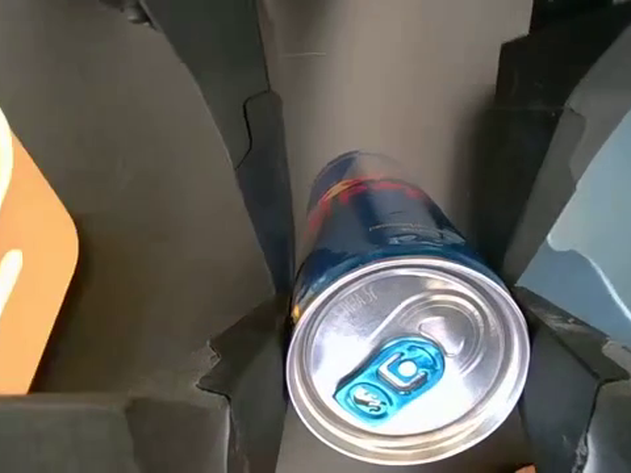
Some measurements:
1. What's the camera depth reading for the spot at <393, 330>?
Depth: 3.3 in.
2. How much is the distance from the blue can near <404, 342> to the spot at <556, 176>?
Just about 2.4 in.
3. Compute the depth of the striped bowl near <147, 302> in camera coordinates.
I can't see the striped bowl here.
